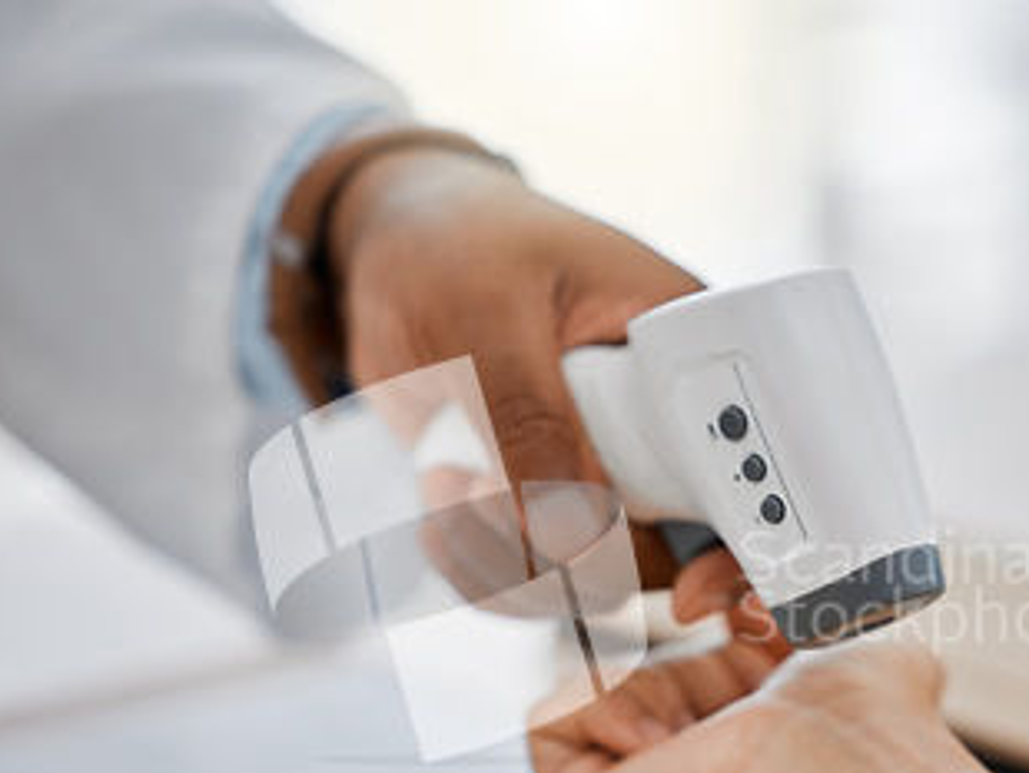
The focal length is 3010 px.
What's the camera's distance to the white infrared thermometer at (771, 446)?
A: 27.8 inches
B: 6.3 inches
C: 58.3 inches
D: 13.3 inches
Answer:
A
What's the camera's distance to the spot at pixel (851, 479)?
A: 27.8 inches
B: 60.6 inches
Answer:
A
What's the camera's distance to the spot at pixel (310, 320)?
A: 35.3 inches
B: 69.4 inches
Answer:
A
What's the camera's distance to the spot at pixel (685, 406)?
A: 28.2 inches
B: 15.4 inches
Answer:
A
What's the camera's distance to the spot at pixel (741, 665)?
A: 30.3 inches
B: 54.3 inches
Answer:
A
